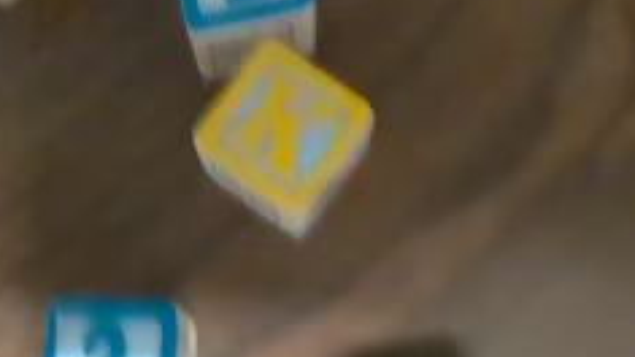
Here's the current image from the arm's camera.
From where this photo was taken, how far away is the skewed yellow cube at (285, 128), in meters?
0.196 meters or so.
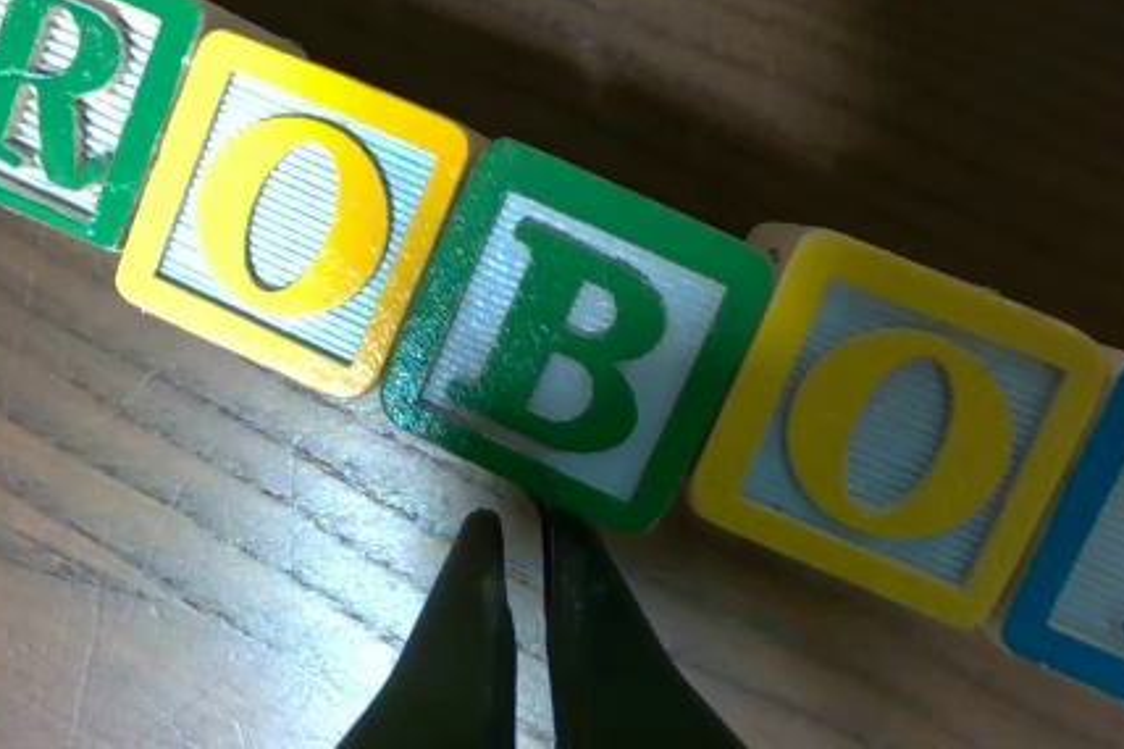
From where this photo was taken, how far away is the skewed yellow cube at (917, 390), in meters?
0.078 meters or so.
